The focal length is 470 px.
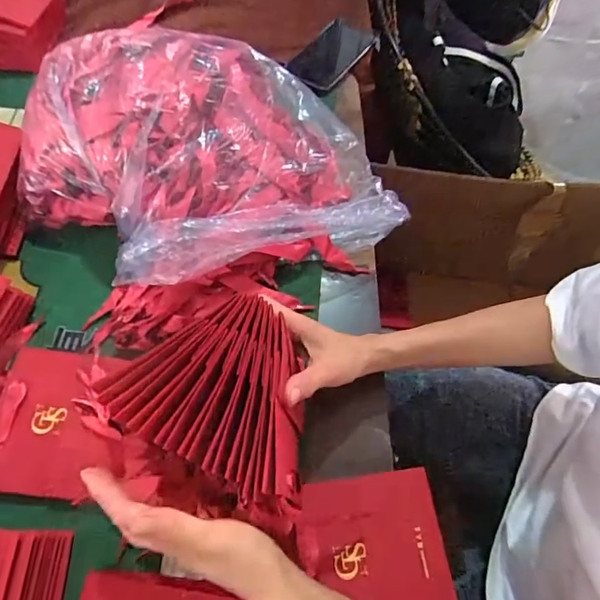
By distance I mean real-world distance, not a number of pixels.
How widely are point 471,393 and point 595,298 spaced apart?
19.2 cm

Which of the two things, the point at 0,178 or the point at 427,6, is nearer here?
the point at 0,178

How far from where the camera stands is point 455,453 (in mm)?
540

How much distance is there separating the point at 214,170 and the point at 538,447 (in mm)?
477

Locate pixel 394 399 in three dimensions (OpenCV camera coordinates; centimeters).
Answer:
(10.9, 11.6, 54.2)

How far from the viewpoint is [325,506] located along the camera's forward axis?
0.44 m

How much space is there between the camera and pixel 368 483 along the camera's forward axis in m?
0.45

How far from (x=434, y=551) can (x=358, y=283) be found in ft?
0.94

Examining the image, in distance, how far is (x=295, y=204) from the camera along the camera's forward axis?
1.741 feet

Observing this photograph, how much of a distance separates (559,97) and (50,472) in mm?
1547

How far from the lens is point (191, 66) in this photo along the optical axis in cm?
49.2

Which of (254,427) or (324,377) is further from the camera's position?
(324,377)

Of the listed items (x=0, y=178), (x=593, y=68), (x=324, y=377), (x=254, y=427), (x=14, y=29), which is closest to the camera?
(x=254, y=427)

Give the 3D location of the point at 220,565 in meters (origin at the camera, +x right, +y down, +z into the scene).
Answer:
(-0.051, 0.169, 0.297)

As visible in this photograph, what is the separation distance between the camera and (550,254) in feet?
2.69

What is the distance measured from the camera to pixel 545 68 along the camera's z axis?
4.542 ft

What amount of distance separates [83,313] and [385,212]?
0.37 meters

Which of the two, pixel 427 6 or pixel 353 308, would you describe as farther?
pixel 427 6

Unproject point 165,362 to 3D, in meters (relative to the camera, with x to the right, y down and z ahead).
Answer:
(-0.106, 0.050, 0.368)

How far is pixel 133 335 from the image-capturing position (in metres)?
0.50

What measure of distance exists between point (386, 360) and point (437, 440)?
0.15 m

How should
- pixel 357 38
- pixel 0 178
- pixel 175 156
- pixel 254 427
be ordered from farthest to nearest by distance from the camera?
pixel 357 38
pixel 0 178
pixel 175 156
pixel 254 427

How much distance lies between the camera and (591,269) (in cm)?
44.8
